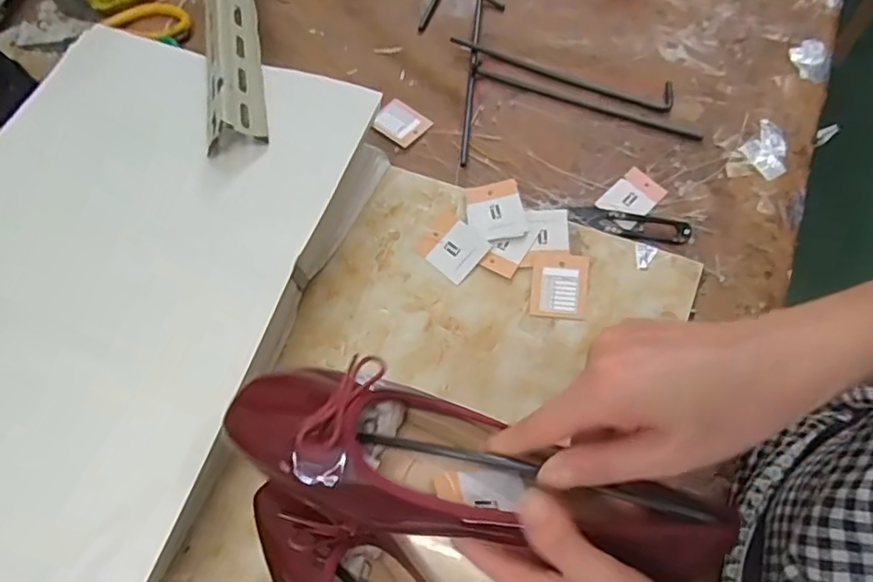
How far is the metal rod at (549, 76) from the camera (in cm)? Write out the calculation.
Edge pixels: (451, 42), (672, 89)
Physical size across the line of sight ≈ 20.8 cm
Size in pixels = √((672 - 451)² + (89 - 42)²) = 226 px
Focal length ≈ 580 px
Distance = focal length × physical size / size in pixels = 580 × 20.8 / 226 = 53.4 cm
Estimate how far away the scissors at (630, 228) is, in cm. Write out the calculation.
Edge pixels: (568, 215), (692, 236)
Physical size across the line of sight ≈ 10.3 cm
Size in pixels = √((692 - 568)² + (236 - 215)²) = 126 px
Distance = focal length × physical size / size in pixels = 580 × 10.3 / 126 = 47.4 cm
